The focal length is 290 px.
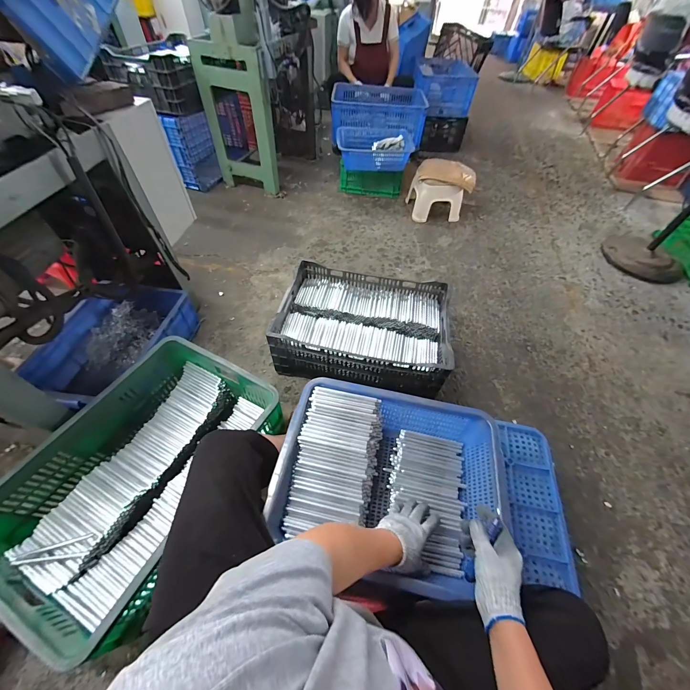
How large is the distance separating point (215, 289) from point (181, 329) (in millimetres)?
325

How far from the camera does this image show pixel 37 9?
0.614 meters

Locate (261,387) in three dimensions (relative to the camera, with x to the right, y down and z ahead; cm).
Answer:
(-23.9, 12.2, 83.3)

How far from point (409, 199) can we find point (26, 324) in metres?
1.975

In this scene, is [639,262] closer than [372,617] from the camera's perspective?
No

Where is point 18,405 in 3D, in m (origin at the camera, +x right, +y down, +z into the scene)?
(-0.741, 0.138, 0.663)

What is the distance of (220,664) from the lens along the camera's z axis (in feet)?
0.442

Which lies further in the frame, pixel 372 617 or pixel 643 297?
pixel 643 297

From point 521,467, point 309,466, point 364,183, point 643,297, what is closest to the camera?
point 309,466

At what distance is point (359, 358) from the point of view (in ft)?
3.147

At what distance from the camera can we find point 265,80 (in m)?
1.517

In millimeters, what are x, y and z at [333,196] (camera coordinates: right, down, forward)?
(-82, -1041, 2047)

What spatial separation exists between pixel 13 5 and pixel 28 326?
70.0 centimetres

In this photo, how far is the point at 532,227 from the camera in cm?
182.9

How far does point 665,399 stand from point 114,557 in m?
1.940

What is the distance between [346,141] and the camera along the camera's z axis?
1.974m

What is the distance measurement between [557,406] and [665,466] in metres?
0.363

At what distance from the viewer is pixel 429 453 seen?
0.705 m

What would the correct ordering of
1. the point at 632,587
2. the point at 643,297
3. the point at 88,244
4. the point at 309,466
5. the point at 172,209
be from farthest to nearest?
the point at 643,297, the point at 172,209, the point at 88,244, the point at 632,587, the point at 309,466

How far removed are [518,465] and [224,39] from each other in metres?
2.226

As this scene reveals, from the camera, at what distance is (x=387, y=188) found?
78.04 inches

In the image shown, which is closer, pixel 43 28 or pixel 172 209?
pixel 43 28

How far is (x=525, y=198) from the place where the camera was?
2114 mm
